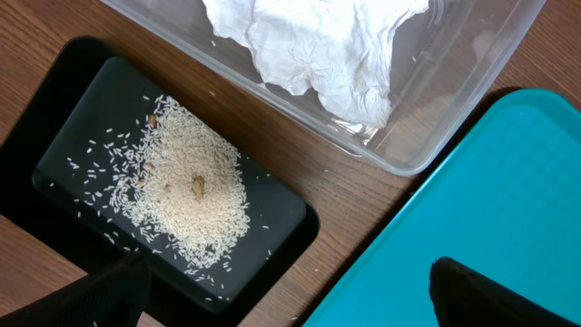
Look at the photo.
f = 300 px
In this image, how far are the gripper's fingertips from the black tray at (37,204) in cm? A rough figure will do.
34 cm
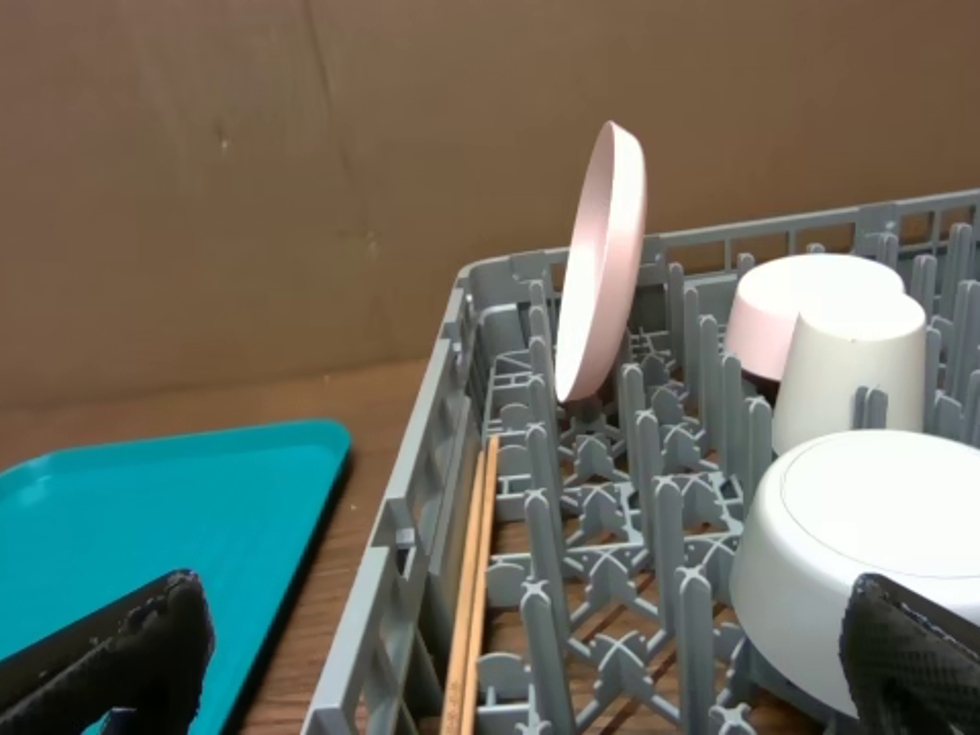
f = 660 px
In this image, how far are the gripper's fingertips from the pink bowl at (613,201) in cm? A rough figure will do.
30 cm
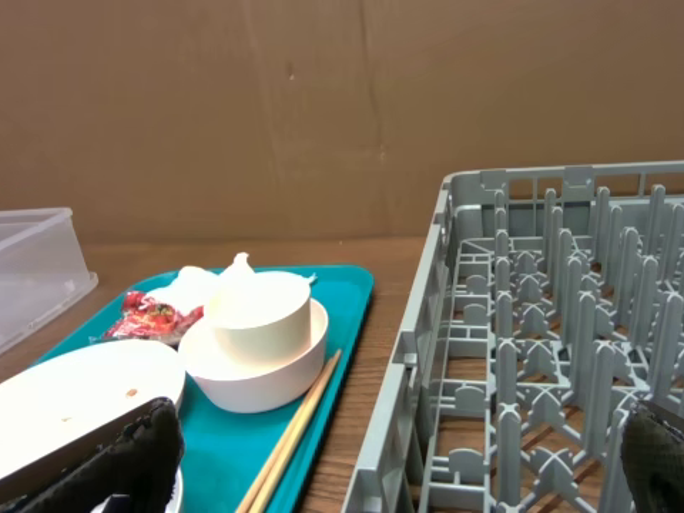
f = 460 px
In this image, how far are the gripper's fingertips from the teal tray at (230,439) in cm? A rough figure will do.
29 cm
